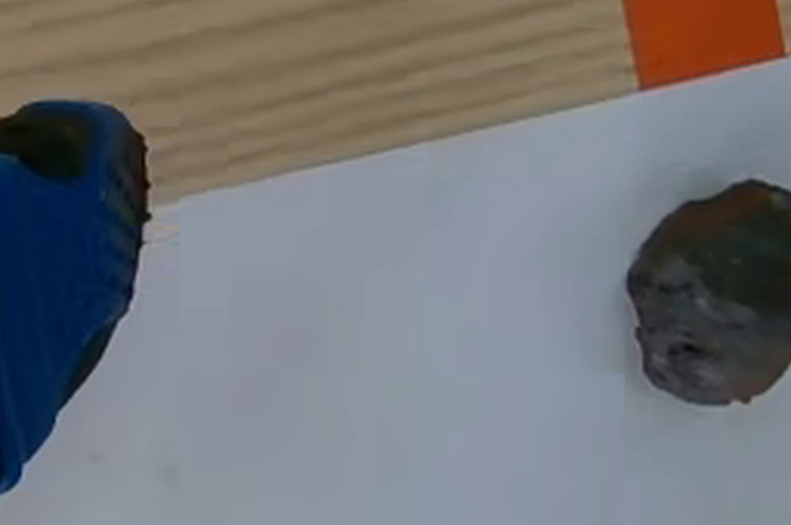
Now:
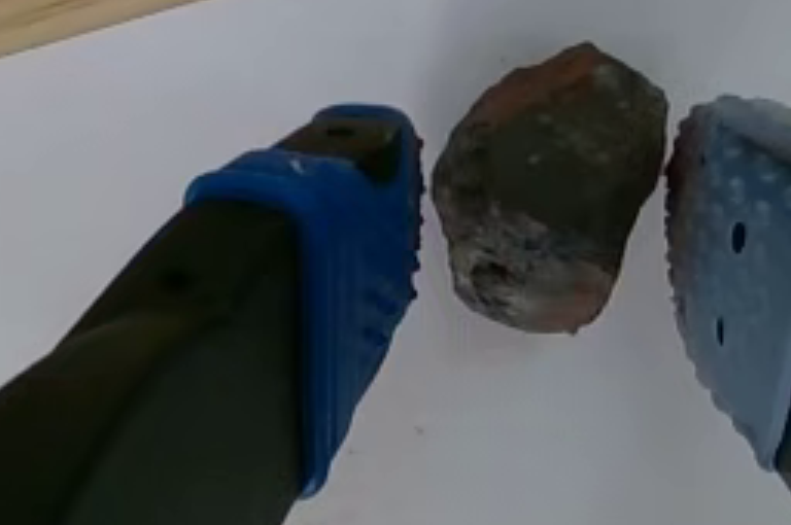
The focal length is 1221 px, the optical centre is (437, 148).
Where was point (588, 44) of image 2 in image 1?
[755, 180]
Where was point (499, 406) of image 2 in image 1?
[663, 475]
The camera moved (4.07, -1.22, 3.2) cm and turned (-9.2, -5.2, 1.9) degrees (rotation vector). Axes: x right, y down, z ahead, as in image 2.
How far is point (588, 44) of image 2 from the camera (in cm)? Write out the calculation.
Same point in image 1: (755, 180)
Lens distortion: small
Corrected for the turn = (755, 180) rotated by (9.2, 5.2, -1.9) degrees = (878, -32)
Parallax in x = 878 - 588 = 290 px
Pixels from centre = 878 - 437 = 441 px
Depth = (focal length * move right - pixels from centre * move ahead) / parallax = (1221 * 4.07 - 441 * 3.2) / 290 = (4969.47 - 1411.2) / 290 = 3558.27 / 290 = 12.3 cm
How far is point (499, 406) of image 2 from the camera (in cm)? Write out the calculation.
Same point in image 1: (663, 475)
Lens distortion: small
Corrected for the turn = (663, 475) rotated by (9.2, 5.2, -1.9) degrees = (779, 267)
Parallax in x = 779 - 499 = 280 px
Pixels from centre = 779 - 437 = 342 px
Depth = (focal length * move right - pixels from centre * move ahead) / parallax = (1221 * 4.07 - 342 * 3.2) / 280 = (4969.47 - 1094.4) / 280 = 3875.07 / 280 = 13.8 cm
